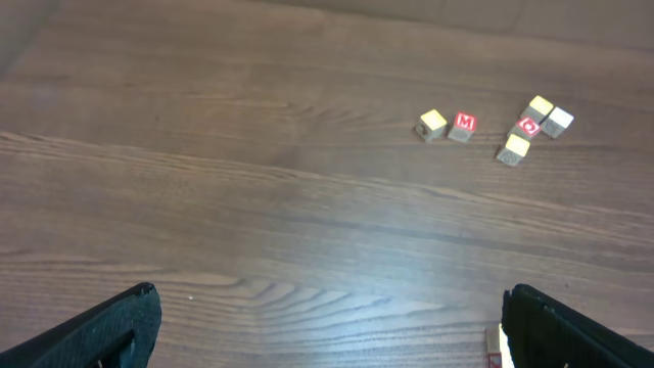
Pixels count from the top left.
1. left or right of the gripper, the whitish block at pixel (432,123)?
right
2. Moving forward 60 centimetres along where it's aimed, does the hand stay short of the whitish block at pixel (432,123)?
nope
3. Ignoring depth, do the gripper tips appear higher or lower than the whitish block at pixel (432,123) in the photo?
lower
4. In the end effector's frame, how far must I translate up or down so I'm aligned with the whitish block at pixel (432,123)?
down by 6.3 centimetres
